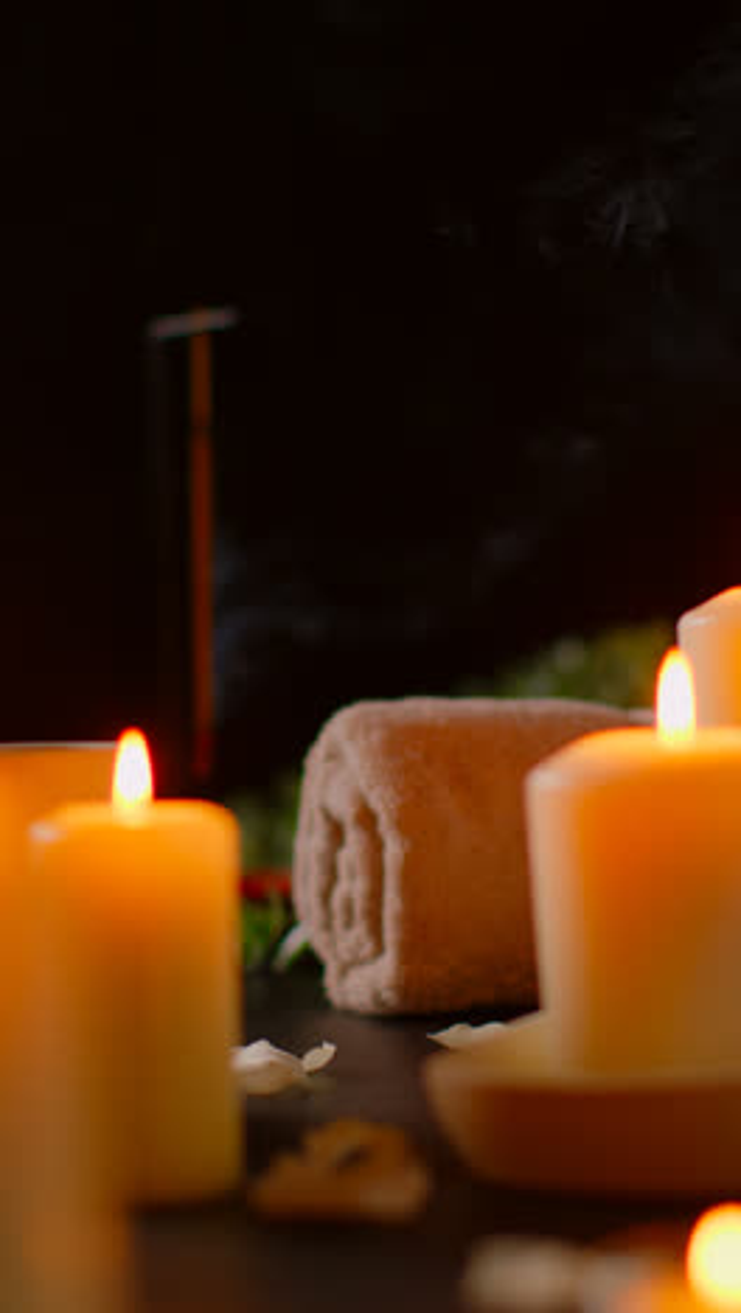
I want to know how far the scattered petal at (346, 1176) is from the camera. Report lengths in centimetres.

~53.9 centimetres

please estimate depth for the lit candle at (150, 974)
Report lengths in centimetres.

~53.7 centimetres

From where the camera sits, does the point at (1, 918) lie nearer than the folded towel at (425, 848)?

yes

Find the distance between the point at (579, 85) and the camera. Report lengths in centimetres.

~99.9 centimetres

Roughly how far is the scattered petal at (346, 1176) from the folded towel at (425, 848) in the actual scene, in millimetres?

~251 millimetres

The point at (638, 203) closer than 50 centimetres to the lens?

no

